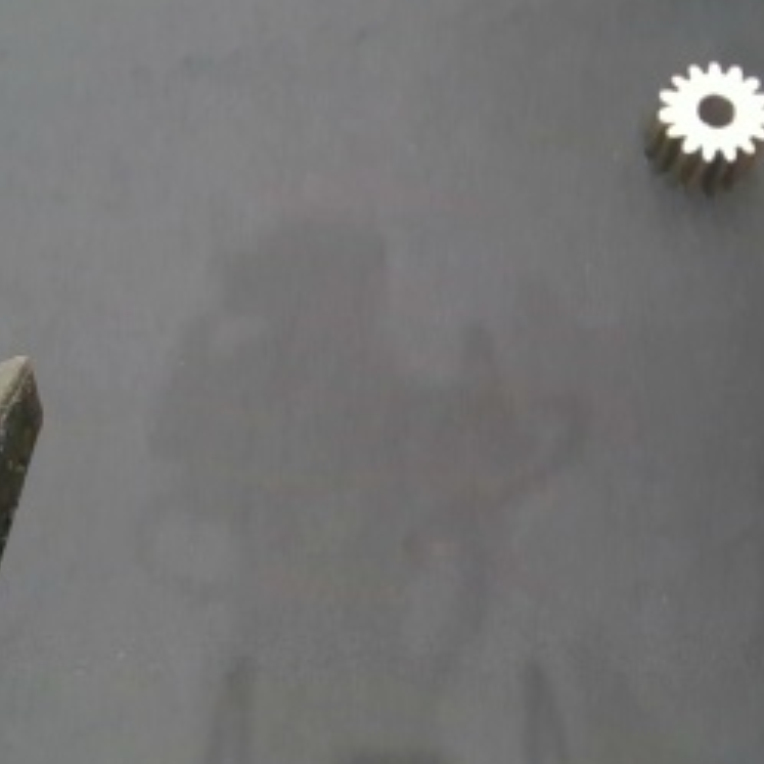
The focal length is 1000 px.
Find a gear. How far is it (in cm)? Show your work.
Location: (716, 118)
Endpoints: (678, 180), (738, 73)
Size in the image = sqrt((738 - 678)**2 + (180 - 73)**2) = 123 px
True size ~ 4.4 cm
Distance = focal length * true size / size in the image = 1000 * 4.4 / 123 = 35.8 cm
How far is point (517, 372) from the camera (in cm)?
37.7
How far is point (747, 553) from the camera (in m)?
0.355
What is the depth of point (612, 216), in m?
0.392
